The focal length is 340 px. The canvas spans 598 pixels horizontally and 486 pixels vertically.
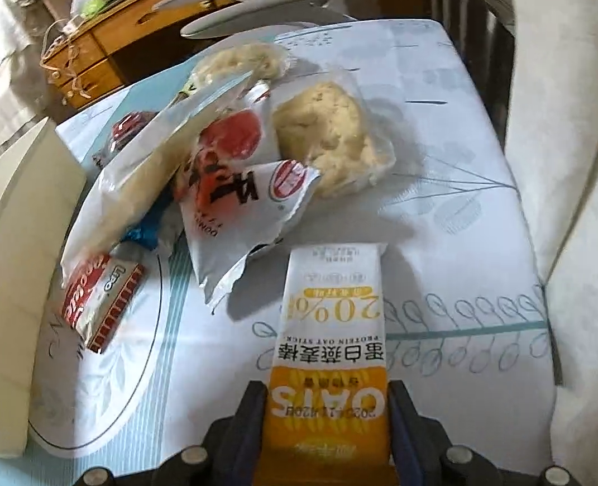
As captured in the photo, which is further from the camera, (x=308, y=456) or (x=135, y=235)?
(x=135, y=235)

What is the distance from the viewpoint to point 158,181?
0.181 meters

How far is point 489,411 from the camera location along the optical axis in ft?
0.409

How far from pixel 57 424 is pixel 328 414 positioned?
221mm

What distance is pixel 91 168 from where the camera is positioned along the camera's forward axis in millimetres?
337

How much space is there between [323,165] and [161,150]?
9.0 centimetres

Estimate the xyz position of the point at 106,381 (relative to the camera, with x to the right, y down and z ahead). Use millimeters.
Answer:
(-130, 85, 187)

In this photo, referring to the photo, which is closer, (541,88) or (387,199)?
(541,88)

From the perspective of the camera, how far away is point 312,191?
16.0cm

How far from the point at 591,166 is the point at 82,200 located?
1.299 feet

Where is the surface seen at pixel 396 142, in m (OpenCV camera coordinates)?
(0.066, -0.072, 0.226)

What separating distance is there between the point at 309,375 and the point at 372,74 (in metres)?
0.269

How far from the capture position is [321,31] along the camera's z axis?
0.359 m

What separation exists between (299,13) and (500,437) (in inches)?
24.43

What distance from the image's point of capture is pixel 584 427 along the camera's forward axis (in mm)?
82

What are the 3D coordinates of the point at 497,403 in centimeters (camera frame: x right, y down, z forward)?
(9.1, 7.1, 12.5)

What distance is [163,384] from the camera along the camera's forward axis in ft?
0.577

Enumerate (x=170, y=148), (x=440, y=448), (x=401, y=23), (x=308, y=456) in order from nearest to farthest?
(x=440, y=448)
(x=308, y=456)
(x=170, y=148)
(x=401, y=23)

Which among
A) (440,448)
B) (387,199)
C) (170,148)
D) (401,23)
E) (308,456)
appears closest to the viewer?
(440,448)

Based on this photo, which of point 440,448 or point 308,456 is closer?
point 440,448

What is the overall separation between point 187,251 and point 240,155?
87mm

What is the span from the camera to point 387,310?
0.541 ft

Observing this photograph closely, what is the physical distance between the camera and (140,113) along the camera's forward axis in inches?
11.25
